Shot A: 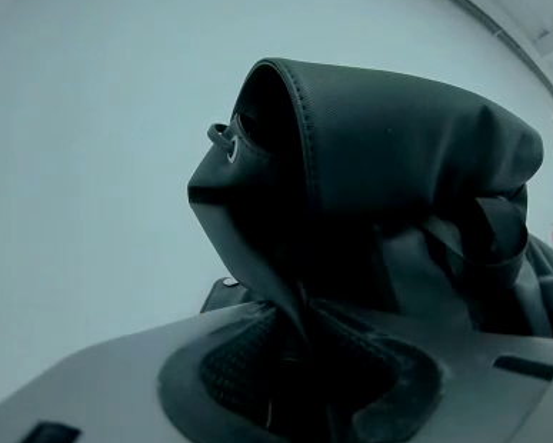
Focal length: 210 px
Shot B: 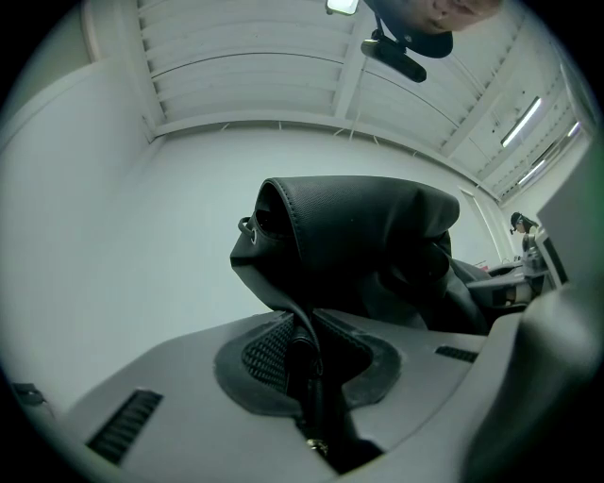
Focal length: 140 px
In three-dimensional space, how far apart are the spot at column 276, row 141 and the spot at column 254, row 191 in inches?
24.4 inches
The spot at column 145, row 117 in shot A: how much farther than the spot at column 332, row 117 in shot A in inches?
12.9 inches
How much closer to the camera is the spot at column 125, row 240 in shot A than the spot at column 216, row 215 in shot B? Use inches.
12.6 inches
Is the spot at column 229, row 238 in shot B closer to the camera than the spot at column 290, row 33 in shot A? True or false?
false
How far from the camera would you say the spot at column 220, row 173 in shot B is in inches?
34.2 inches
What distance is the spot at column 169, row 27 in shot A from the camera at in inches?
17.5 inches
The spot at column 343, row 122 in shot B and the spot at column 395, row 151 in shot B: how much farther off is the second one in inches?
9.7 inches
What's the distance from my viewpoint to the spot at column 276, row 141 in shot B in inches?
42.8 inches
